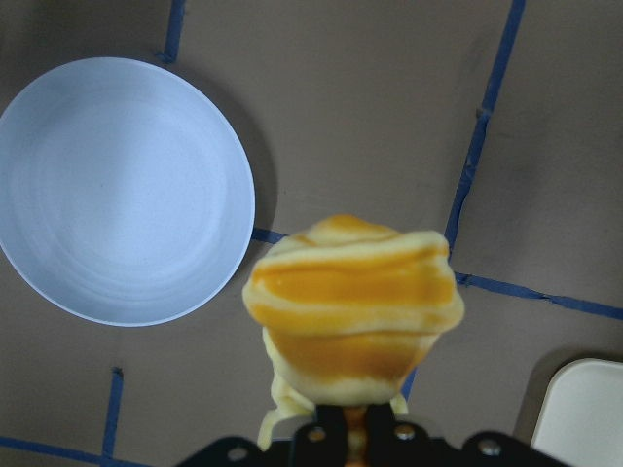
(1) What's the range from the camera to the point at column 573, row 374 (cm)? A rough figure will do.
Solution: Roughly 39 centimeters.
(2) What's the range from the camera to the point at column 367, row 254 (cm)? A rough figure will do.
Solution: Roughly 13 centimeters.
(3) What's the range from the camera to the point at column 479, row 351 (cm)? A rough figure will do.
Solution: Roughly 39 centimeters.
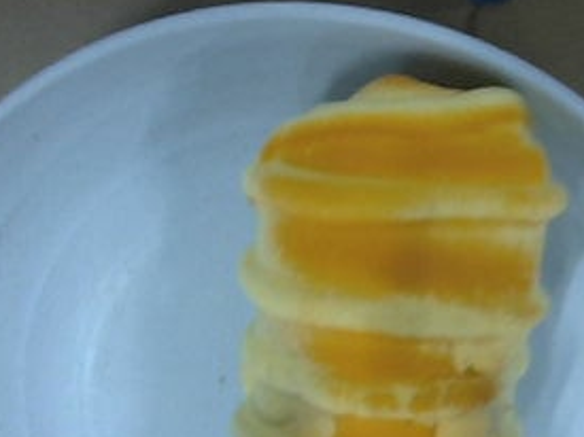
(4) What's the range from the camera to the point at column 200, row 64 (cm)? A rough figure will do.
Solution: Roughly 21 centimeters.
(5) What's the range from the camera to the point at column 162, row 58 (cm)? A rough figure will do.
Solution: Roughly 21 centimeters.
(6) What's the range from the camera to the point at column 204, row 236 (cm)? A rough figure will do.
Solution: Roughly 23 centimeters.
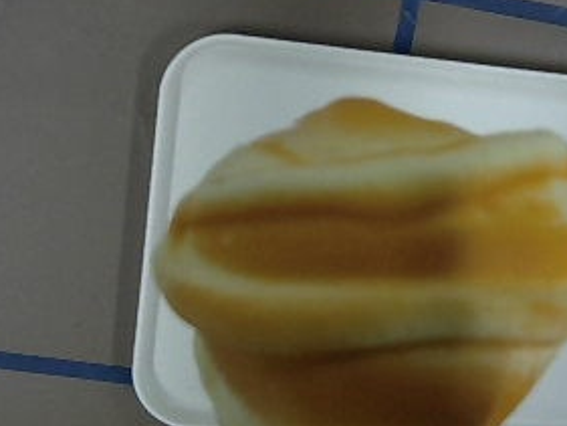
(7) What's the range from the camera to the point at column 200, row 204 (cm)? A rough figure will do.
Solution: Roughly 13 centimeters.
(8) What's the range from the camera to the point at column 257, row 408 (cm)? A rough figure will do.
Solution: Roughly 12 centimeters.
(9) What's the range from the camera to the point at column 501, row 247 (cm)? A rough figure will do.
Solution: Roughly 12 centimeters.
